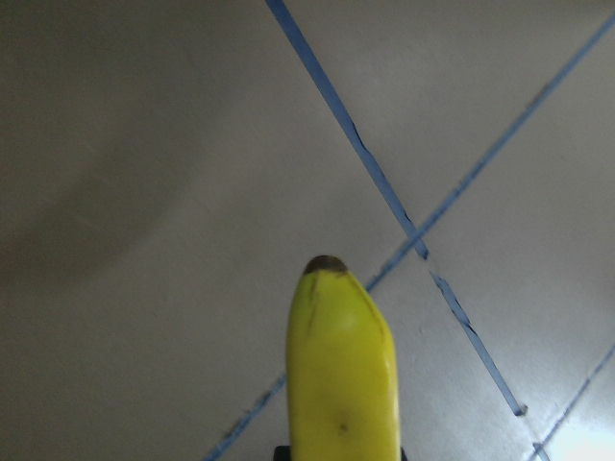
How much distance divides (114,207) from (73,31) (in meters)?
0.093

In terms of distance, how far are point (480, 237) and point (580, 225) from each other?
0.164 metres

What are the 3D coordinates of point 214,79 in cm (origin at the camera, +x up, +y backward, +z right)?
(9.1, -26.3, -5.5)

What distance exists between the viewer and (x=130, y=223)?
26.0cm

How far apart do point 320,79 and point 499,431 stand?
456mm

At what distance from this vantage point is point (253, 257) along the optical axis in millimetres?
306

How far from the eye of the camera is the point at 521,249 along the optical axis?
0.453 meters

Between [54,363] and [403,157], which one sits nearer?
[54,363]

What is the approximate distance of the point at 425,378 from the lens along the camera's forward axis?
0.430 metres

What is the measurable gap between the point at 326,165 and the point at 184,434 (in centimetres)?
21.4

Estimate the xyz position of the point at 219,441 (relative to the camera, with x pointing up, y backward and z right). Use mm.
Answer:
(-154, -330, -65)

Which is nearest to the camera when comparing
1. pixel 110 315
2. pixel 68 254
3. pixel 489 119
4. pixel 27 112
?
pixel 27 112

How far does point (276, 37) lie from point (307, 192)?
102 mm

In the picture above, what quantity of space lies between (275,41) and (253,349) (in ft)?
0.686

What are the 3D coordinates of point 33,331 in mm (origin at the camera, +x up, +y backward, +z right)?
(-55, -249, -154)

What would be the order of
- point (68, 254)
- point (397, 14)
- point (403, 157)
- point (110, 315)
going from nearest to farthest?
1. point (68, 254)
2. point (110, 315)
3. point (397, 14)
4. point (403, 157)

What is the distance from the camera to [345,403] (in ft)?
0.408

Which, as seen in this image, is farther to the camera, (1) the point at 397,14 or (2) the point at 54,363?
(1) the point at 397,14

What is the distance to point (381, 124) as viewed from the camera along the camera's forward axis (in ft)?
1.081

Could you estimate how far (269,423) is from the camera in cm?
34.9

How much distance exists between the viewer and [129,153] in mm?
251

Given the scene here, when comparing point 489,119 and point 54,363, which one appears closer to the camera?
point 54,363

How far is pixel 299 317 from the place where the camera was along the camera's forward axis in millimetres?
135
